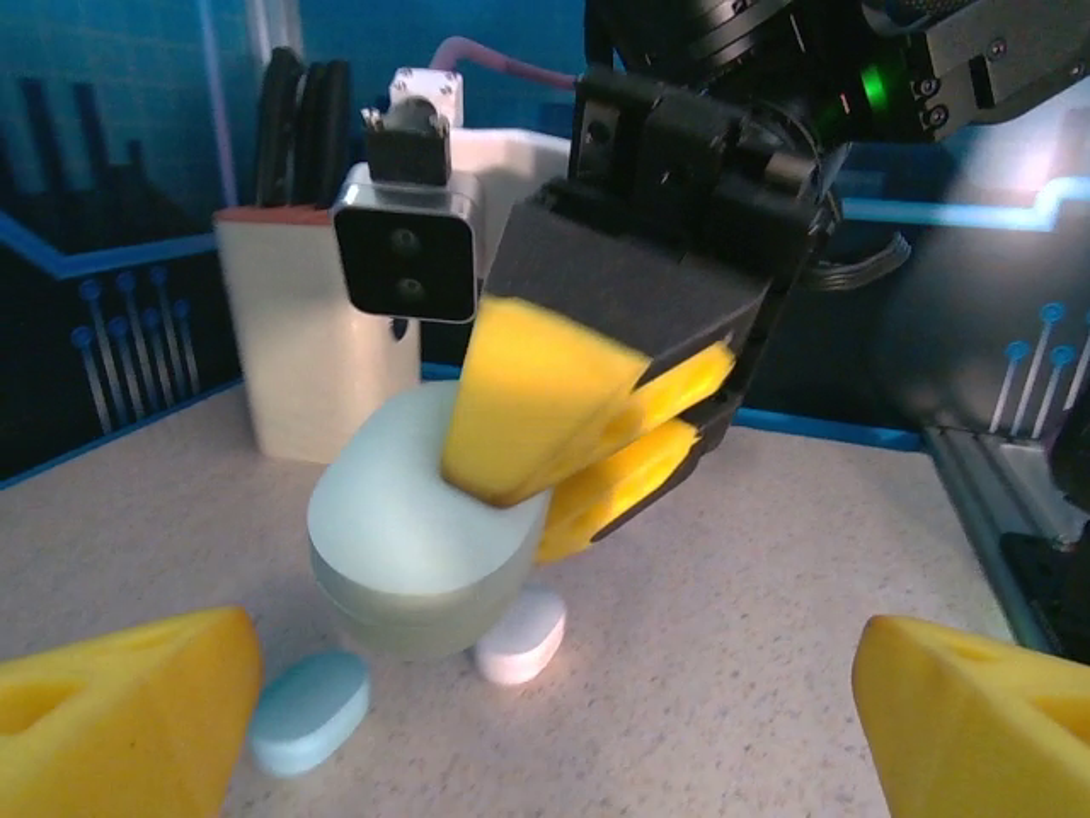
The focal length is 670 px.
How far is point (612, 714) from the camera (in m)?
0.325
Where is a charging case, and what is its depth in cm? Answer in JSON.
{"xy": [421, 566], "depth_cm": 10.6}
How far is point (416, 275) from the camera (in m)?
0.200
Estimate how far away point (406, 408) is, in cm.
13.2
